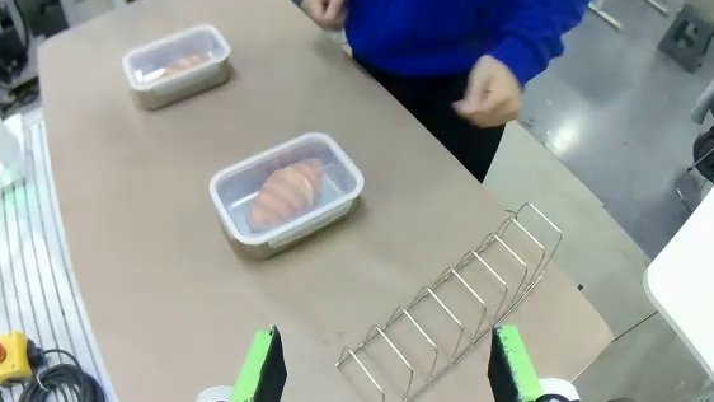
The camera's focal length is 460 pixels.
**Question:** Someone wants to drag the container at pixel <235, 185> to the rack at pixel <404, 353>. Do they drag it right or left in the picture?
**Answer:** Right.

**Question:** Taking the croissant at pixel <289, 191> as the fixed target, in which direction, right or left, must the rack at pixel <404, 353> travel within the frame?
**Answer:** Left.

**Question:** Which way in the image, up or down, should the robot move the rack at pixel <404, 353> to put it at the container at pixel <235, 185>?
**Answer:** Up.

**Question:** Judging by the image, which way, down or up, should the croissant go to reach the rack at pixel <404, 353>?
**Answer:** Down.

